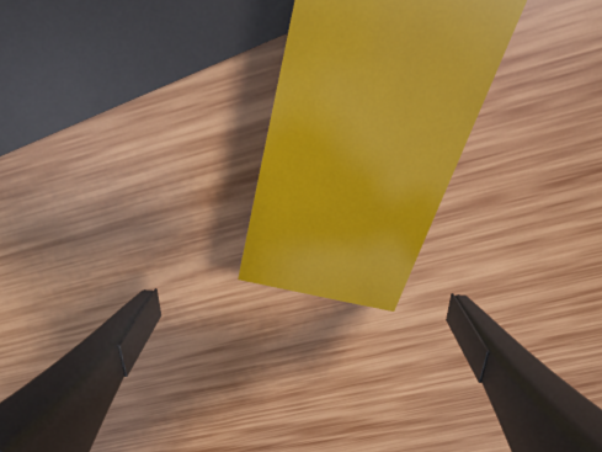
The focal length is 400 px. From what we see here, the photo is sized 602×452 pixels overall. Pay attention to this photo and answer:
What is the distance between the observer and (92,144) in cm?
14.0

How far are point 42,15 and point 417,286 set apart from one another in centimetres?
15.8

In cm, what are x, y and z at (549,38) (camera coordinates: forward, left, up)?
(12.7, -7.7, 5.8)

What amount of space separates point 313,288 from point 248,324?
0.063 metres

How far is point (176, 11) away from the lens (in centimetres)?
12.2

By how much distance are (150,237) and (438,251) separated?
0.112m

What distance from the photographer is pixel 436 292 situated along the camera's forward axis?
0.540 ft

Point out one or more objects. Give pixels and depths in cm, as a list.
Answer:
- block (377, 111): 9.9 cm

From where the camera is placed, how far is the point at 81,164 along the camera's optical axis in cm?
14.2

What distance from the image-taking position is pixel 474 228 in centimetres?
15.3

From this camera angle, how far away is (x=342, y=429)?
198mm

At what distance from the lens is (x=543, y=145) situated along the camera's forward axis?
14.0cm

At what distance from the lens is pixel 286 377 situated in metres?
0.183

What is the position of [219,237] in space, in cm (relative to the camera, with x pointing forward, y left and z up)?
(15.4, 3.1, -0.5)

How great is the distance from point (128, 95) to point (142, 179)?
1.13 inches
